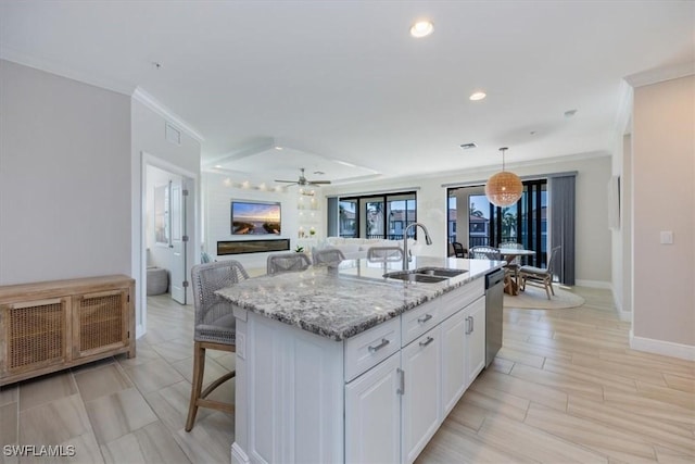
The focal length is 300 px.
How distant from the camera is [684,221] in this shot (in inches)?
106

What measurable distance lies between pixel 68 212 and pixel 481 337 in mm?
3772

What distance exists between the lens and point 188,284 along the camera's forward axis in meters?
4.61

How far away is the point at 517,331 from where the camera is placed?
11.3 feet

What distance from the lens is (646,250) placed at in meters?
2.88

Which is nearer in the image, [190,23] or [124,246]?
[190,23]

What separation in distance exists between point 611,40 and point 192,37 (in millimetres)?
3218

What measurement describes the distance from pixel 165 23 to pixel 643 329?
4919 mm

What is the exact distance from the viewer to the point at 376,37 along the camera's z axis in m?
2.23

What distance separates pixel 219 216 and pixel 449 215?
612 centimetres

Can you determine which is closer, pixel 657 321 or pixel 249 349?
pixel 249 349

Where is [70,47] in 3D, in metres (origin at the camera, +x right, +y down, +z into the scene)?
(-2.22, -1.48, 2.36)

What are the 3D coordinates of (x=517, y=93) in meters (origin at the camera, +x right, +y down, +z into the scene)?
(1.84, -1.49, 3.20)

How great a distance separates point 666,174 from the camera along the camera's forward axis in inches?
109

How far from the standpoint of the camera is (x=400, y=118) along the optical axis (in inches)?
155

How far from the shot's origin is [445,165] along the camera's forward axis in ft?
22.7

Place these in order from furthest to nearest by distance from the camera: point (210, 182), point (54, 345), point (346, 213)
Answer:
point (346, 213)
point (210, 182)
point (54, 345)

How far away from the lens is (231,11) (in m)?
1.96

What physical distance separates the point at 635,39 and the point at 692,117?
106 cm

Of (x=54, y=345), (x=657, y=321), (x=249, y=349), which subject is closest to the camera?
(x=249, y=349)

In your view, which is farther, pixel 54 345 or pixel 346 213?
pixel 346 213

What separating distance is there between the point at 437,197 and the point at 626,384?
19.8 feet

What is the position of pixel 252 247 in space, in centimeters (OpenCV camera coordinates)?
(-271, 43, 844)
